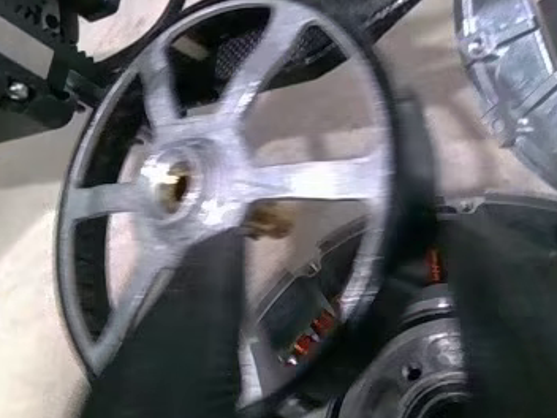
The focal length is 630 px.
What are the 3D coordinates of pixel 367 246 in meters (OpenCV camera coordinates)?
(0.013, 0.006, 0.093)

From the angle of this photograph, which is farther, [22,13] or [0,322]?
[0,322]

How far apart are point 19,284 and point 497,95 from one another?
19.2cm

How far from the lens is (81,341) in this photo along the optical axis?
11.9 centimetres

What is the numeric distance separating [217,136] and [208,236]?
0.83 inches

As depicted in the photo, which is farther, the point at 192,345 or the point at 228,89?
the point at 228,89

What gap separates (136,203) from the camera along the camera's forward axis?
0.120 meters

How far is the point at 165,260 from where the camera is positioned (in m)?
0.112

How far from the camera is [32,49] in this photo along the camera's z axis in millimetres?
128

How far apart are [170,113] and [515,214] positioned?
6.9 cm

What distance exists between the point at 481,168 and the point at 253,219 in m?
0.078

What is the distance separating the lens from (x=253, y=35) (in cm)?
12.4

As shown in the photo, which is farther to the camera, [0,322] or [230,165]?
[0,322]

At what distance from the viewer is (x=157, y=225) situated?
11.5 centimetres

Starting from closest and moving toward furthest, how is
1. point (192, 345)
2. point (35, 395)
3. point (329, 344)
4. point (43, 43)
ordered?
point (192, 345) → point (329, 344) → point (43, 43) → point (35, 395)

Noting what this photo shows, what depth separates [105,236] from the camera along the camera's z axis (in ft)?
0.436

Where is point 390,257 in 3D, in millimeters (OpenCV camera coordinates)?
(17, 7, 94)

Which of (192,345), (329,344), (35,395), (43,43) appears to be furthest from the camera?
(35,395)

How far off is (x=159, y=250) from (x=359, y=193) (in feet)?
0.130

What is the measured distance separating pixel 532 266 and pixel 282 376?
0.042m

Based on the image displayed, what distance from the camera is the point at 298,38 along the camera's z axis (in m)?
0.116

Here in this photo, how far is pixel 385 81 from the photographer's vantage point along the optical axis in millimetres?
104

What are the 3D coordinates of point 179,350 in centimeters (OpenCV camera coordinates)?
(-1.1, 1.6, 7.1)
